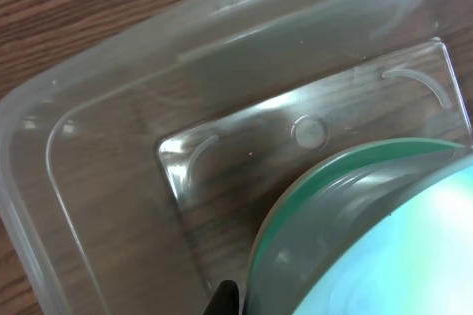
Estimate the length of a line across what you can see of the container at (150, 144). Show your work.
Physical size ~ 25.8 cm
Opposite edges: (20, 257), (444, 45)
Size in the image = sqrt((444 - 20)**2 + (257 - 45)**2) = 474 px
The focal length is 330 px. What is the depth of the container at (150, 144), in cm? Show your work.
Distance = focal length * physical size / size in the image = 330 * 25.8 / 474 = 18.0 cm
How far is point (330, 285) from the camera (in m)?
0.121
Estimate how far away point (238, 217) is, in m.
0.178
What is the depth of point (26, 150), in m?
0.173
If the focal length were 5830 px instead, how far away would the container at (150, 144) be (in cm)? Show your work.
Distance = focal length * physical size / size in the image = 5830 * 25.8 / 474 = 317.3 cm
